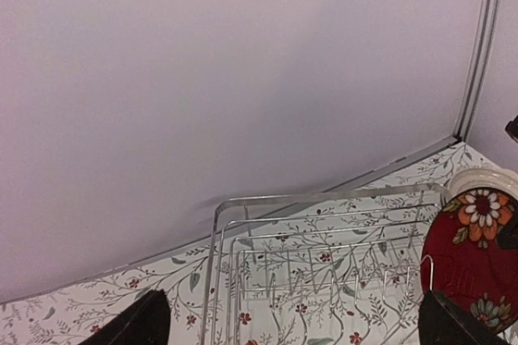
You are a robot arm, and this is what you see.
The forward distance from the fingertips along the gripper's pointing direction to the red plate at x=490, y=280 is four inches.
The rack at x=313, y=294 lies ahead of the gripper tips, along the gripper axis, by eight inches.
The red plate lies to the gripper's right.
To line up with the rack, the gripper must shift right.
